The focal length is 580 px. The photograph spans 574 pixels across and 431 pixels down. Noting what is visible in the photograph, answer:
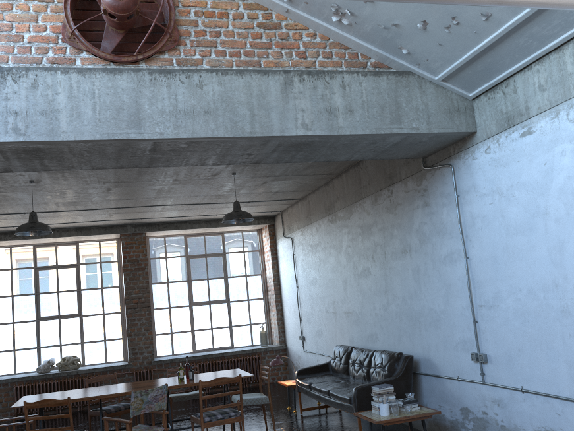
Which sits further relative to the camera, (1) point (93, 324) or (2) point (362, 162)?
(1) point (93, 324)

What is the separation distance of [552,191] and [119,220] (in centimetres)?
926

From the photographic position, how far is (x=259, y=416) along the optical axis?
9.75m

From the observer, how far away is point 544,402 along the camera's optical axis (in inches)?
215

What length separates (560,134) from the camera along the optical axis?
16.7ft

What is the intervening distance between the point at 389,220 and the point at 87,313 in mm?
8211

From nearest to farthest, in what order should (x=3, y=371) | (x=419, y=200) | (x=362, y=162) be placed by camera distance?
(x=419, y=200)
(x=362, y=162)
(x=3, y=371)

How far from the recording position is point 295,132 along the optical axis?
5643 mm

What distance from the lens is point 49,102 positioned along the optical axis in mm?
5053

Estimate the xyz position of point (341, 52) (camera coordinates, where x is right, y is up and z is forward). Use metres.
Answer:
(0.56, 1.68, 6.05)

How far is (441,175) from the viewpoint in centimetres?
693

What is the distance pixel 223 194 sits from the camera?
1073 cm

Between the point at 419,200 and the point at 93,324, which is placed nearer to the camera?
the point at 419,200

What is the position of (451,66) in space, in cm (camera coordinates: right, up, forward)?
(163, 147, 583)

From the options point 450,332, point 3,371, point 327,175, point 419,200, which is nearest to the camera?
point 450,332

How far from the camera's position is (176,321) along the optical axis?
1392cm

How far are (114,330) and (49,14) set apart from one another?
31.3 ft

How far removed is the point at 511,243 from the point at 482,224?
0.49m

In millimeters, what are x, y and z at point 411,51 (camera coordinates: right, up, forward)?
(1233, 1626, 5829)

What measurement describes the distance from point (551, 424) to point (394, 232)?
3365 mm

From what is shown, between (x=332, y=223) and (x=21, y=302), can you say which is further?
(x=21, y=302)

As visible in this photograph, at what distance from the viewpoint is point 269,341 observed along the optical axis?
14.4 meters

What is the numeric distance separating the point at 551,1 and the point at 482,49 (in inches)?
114
